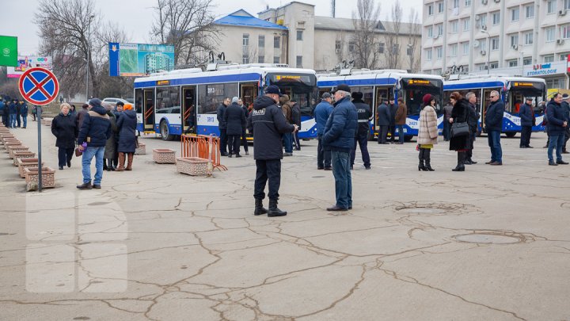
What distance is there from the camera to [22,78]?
468 inches

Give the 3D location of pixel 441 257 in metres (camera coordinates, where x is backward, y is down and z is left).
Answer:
(-6.21, 0.97, -1.55)

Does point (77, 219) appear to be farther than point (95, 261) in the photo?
Yes

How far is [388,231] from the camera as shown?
768 cm

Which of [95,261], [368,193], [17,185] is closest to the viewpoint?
[95,261]

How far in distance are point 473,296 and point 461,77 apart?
30701 mm

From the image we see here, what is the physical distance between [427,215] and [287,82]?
618 inches

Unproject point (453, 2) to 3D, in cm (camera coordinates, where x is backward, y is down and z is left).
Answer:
(-7738, -1948, -2081)

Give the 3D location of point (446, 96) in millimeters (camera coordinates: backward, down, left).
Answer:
(-33812, -3466, -8750)

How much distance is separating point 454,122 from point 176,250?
9369 millimetres

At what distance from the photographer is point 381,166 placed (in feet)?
52.6

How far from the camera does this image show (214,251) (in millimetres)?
6785

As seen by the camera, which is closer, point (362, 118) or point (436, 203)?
point (436, 203)

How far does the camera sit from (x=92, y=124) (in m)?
12.3

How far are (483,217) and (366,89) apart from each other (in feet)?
65.0

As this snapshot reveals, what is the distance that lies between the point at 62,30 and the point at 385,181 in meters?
49.5

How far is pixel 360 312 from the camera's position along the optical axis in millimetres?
4641

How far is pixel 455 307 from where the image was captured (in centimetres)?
471

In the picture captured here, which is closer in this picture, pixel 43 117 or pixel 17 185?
pixel 17 185

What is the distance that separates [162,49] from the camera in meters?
50.7

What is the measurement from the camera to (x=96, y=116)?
12.4 metres

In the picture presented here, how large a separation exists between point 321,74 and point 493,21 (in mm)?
44758

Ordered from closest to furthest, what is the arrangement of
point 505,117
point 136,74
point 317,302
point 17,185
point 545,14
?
point 317,302 → point 17,185 → point 505,117 → point 136,74 → point 545,14
